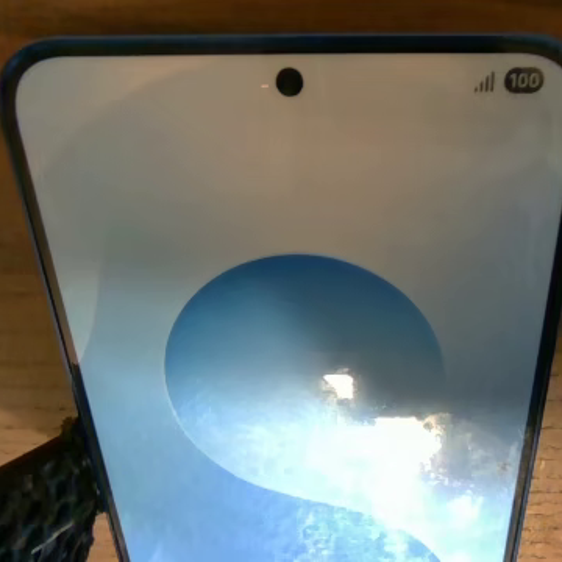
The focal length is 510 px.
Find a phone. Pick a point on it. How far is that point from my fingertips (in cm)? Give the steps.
Where the fingertips would meet: at (344, 461), depth ≈ 9.5 cm
Phone: at (300, 192), depth ≈ 7.2 cm
Forward = object depth - fingertip depth = 7.2 - 9.5 = -2.3 cm
Right of the fingertips ≈ -0.6 cm
Down from the fingertips ≈ -4.6 cm
Straight-line distance = sqrt(forward^2 + right^2 + down^2) = sqrt((-2.3)^2 + (-0.6)^2 + (-4.6)^2) = 5.2 cm
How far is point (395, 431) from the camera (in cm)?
8.7
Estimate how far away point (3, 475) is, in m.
0.073
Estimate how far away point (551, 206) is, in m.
0.073
